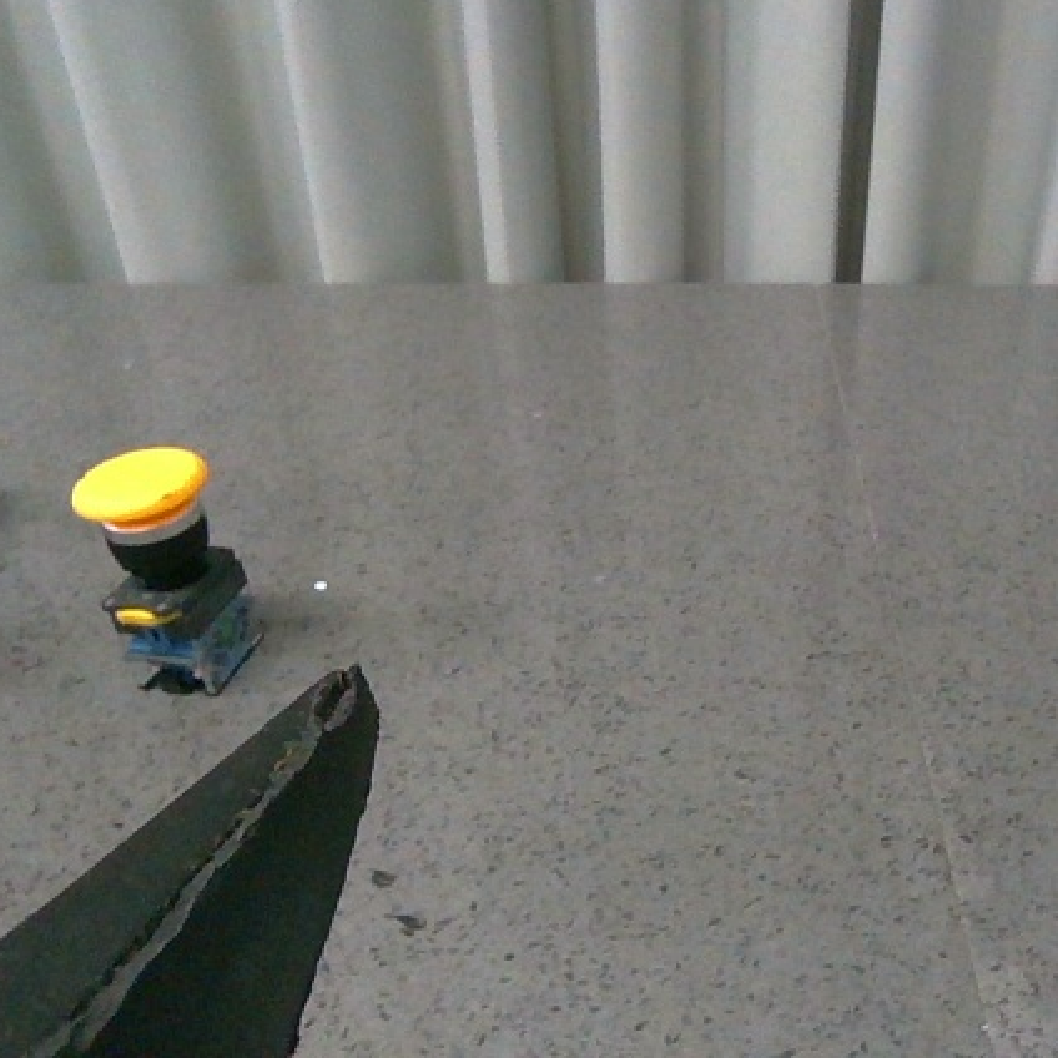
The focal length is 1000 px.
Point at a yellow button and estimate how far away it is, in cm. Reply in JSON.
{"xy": [133, 490], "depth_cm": 30.1}
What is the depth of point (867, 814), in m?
0.289
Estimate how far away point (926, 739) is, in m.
0.315
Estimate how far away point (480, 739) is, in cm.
31.6
